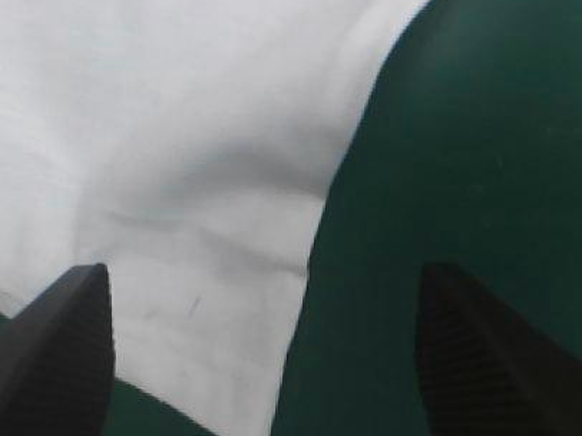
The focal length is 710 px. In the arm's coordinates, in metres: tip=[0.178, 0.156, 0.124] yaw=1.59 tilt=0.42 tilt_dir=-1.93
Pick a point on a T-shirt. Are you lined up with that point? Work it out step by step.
T-shirt: pixel (91, 39)
Going straight down, the gripper lands at: (333, 228)
Error right in the picture ≈ -0.063 m
Error up in the picture ≈ 0.041 m
Picture right, in the arm's axes = (cos(yaw), sin(yaw)) = (cos(1.59), sin(1.59)) = (-0.019, 1.000)
Picture up, in the arm's axes = (-sin(yaw), cos(yaw)) = (-1.000, -0.019)
Move = error right × picture right + error up × picture up = -0.063 × (-0.019, 1.000) + 0.041 × (-1.000, -0.019) = (-0.040, -0.064) m
New position = tip + move = (0.178, 0.156) + (-0.040, -0.064) = (0.138, 0.092) m
Length of the move = √((-0.040)² + (-0.064)²) = 0.075 m
Lined up (within 0.02 m)? 0.075 ≥ 0.02, so no
